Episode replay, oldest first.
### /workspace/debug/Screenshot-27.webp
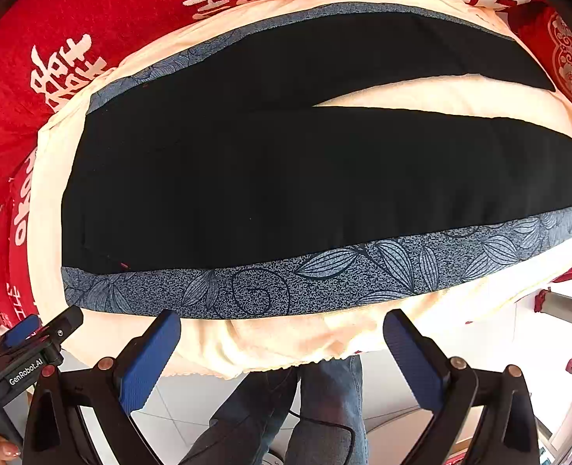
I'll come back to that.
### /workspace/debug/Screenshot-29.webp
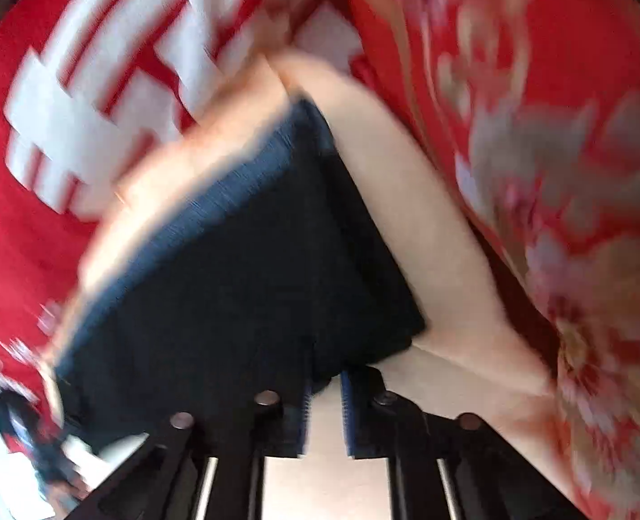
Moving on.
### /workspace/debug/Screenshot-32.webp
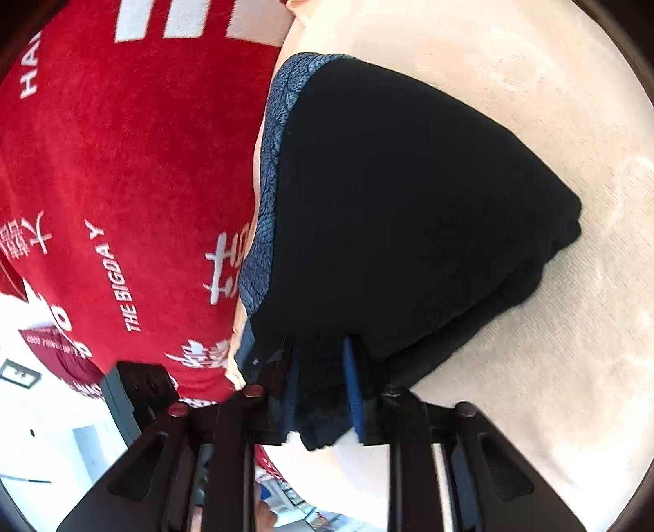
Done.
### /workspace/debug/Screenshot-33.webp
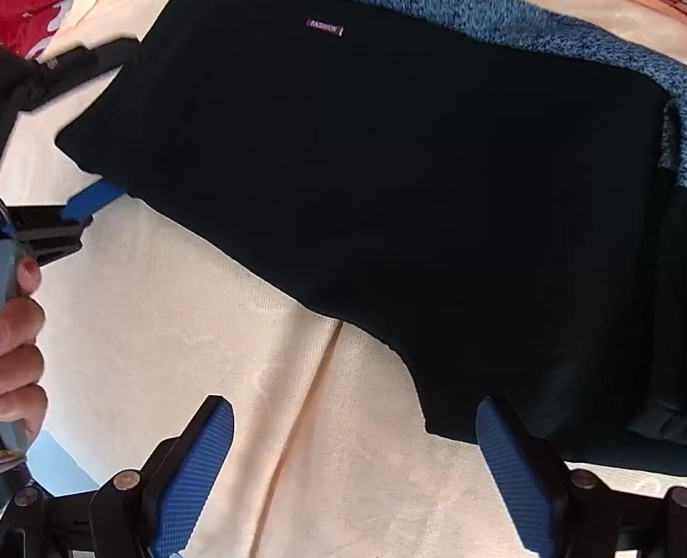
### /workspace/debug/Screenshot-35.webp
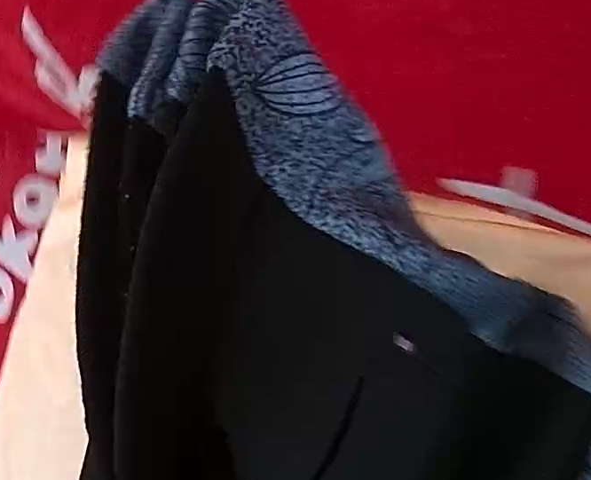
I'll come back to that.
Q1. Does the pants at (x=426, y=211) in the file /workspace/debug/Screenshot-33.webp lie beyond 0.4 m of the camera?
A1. Nope

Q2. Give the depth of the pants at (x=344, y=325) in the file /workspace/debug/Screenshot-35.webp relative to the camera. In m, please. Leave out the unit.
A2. 0.171

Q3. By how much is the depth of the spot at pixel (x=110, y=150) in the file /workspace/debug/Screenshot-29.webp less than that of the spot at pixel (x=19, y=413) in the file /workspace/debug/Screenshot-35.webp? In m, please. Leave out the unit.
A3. 0.349

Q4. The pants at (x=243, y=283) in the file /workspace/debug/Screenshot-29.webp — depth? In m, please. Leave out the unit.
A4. 0.150

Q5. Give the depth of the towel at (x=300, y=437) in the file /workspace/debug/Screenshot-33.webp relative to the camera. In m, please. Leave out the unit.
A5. 0.190

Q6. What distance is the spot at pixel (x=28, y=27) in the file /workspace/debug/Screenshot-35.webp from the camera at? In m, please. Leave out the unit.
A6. 0.368

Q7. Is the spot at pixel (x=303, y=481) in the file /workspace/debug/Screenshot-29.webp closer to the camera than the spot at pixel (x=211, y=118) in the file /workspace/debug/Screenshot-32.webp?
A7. Yep

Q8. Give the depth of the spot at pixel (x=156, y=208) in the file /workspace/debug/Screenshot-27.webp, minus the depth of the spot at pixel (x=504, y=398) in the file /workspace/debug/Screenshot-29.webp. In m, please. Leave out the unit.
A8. 0.124

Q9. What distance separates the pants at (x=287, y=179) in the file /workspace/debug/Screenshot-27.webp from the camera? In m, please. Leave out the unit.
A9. 0.215

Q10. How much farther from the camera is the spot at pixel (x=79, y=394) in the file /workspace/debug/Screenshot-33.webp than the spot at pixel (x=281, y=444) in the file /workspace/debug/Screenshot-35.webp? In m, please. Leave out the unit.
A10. 0.077

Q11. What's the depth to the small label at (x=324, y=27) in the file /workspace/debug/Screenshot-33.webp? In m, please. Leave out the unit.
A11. 0.191

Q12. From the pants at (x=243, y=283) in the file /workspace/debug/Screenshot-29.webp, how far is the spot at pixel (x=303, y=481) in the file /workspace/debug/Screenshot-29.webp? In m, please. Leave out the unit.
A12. 0.117

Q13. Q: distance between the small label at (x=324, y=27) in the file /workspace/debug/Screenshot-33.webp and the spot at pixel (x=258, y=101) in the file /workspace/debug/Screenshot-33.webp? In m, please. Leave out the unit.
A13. 0.058

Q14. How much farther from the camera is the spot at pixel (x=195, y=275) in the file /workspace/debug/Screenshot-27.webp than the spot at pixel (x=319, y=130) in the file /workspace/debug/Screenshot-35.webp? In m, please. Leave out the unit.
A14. 0.062

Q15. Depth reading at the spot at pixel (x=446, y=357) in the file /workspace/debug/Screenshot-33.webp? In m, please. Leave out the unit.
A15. 0.159

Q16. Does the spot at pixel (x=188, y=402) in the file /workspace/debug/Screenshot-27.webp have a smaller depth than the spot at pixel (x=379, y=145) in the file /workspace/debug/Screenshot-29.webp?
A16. Nope

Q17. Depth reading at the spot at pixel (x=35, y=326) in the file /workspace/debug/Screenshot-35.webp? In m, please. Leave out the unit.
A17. 0.539

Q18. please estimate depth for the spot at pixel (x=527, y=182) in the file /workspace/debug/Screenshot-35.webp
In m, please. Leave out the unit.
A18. 0.251

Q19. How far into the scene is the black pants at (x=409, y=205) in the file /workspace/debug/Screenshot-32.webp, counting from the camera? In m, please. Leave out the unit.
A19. 0.102

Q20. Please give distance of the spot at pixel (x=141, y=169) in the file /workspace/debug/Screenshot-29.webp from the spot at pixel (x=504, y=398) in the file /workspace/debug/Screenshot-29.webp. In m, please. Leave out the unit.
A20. 0.312

